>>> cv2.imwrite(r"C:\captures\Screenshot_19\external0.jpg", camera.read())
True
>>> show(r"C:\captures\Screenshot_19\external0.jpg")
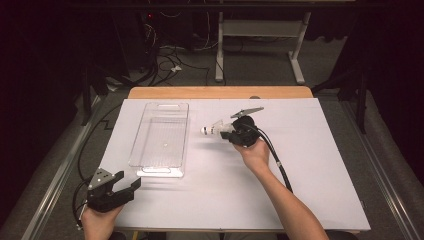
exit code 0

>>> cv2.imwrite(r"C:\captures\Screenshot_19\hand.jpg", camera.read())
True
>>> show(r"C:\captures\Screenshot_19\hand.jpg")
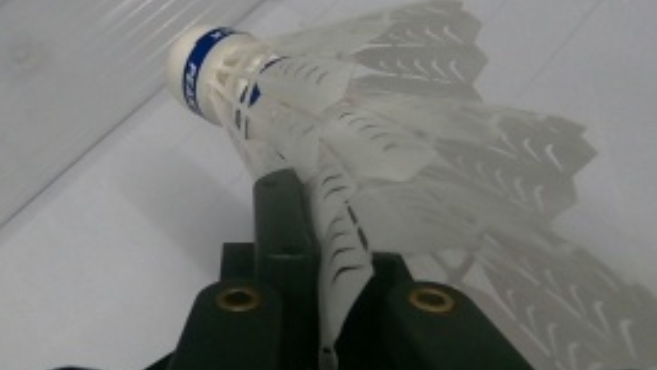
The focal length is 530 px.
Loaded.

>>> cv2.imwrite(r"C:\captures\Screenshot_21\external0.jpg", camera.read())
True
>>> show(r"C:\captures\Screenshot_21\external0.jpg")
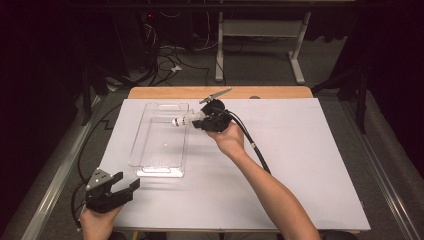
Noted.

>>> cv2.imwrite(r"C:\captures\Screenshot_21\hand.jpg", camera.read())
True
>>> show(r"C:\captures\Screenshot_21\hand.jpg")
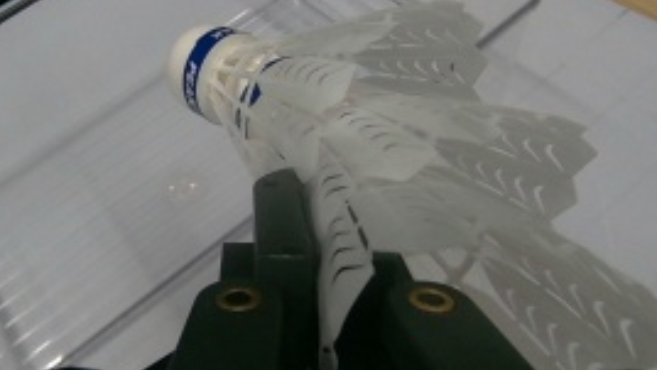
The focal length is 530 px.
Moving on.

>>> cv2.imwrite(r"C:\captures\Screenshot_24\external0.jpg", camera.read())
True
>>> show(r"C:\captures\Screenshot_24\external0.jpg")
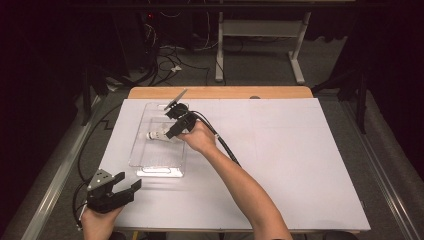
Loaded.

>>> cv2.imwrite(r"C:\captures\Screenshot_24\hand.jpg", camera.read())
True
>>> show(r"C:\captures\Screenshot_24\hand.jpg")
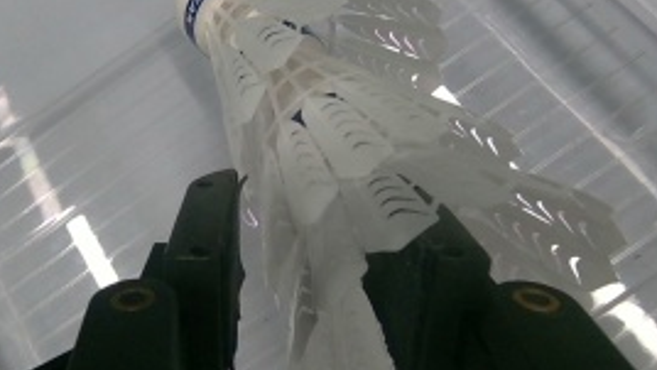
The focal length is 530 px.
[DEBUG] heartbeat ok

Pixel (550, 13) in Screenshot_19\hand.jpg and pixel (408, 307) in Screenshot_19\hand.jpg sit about 19 cm from each other.
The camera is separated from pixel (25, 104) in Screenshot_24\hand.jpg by 18 cm.
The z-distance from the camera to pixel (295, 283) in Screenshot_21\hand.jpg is 8 cm.
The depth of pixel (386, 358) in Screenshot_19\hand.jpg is 8 cm.
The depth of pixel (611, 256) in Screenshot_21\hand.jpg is 22 cm.
